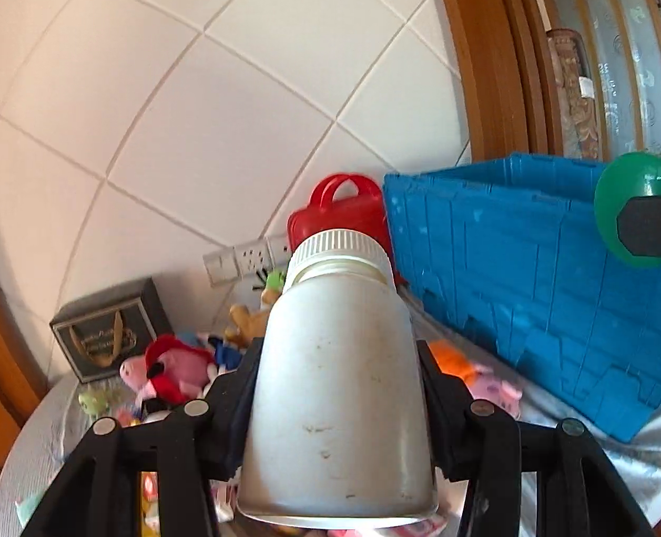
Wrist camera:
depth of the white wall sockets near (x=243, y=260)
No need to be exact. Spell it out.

Eighty centimetres.

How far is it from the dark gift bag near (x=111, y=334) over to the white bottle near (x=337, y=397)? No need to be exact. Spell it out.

Seventy-two centimetres.

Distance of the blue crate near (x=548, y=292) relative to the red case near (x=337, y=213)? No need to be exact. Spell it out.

Forty-eight centimetres.

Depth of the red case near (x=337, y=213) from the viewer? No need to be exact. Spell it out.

Seventy centimetres.

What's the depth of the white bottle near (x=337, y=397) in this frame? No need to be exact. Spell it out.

Seven centimetres.

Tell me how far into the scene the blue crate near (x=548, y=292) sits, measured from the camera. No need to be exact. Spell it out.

Thirty-one centimetres.

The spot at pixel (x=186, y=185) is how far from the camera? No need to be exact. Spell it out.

Seventy centimetres.

